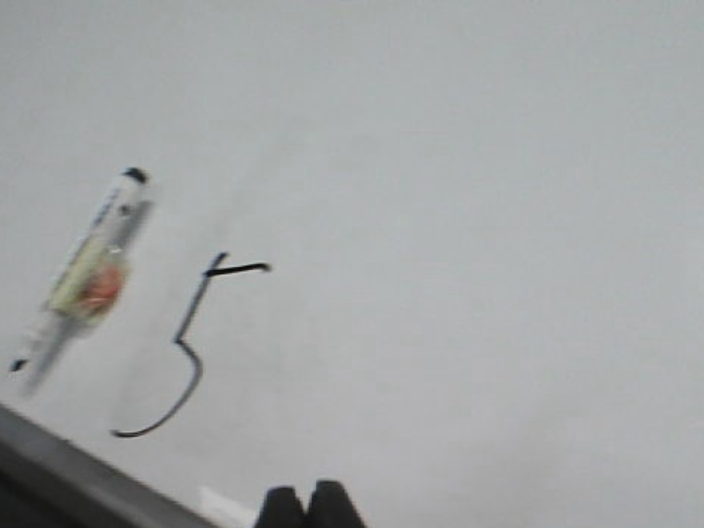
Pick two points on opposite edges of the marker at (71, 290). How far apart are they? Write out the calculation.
Actual size ≈ 13.4 cm
Edge pixels: (28, 363), (141, 172)
Size in pixels = √((141 - 28)² + (363 - 172)²) = 222 px
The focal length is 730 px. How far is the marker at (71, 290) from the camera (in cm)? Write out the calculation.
Distance = focal length × actual size / size in pixels = 730 × 13.4 / 222 = 44.1 cm
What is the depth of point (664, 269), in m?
0.283
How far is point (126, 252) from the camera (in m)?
0.441
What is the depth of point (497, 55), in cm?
35.6
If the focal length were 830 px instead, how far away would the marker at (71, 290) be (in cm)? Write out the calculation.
Distance = focal length × actual size / size in pixels = 830 × 13.4 / 222 = 50.1 cm
